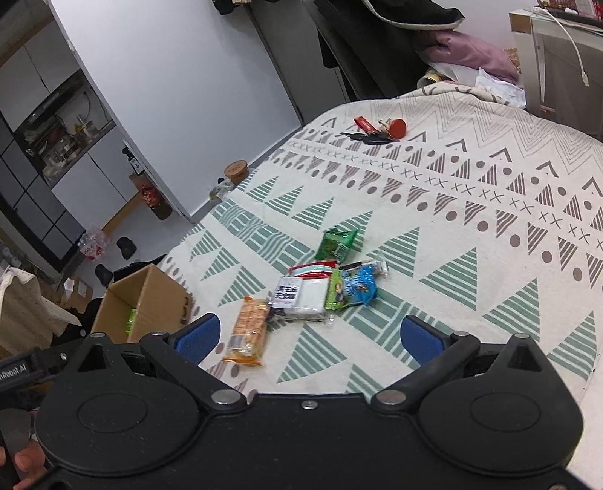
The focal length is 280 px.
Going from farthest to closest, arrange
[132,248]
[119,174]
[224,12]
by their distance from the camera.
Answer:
[119,174]
[132,248]
[224,12]

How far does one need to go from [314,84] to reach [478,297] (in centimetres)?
149.5

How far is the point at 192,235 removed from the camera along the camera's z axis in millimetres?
566

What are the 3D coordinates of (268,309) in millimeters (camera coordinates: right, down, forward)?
(-50, 76, 339)

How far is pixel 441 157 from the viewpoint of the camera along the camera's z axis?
0.415 metres

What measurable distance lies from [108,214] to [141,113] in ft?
4.917

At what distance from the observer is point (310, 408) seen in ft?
0.177

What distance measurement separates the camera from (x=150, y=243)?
5.366 feet

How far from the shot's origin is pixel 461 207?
0.331 metres

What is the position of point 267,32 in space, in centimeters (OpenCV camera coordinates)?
(-24.1, -122.9, 125.0)

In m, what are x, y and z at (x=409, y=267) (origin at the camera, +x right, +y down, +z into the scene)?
(0.116, 0.022, 0.312)

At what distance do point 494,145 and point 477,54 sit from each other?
37.3cm

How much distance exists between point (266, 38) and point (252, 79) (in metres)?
0.278

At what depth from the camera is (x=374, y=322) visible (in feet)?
0.940

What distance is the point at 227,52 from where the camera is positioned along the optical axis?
1.224 m

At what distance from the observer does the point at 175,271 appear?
0.504 meters

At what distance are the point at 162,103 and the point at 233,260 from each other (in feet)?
3.846

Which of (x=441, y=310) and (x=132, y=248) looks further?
(x=132, y=248)

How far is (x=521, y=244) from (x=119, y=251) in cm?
226.0

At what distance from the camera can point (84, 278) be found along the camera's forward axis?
1.827 metres

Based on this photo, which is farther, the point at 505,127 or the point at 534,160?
the point at 505,127

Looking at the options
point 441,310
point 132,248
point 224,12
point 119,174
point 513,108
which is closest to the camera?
point 441,310
